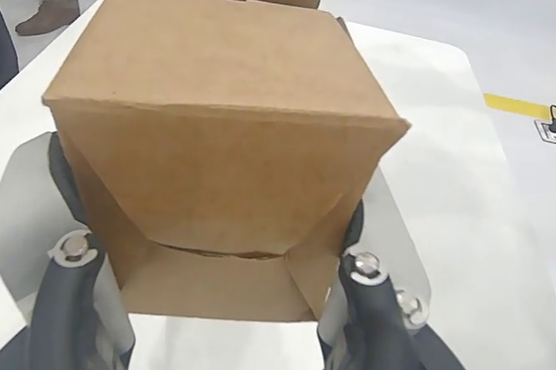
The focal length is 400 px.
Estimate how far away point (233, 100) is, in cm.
8.4
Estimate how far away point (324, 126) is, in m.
0.085
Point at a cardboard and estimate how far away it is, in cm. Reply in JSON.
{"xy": [226, 135], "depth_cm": 8.6}
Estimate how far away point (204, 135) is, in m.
0.086
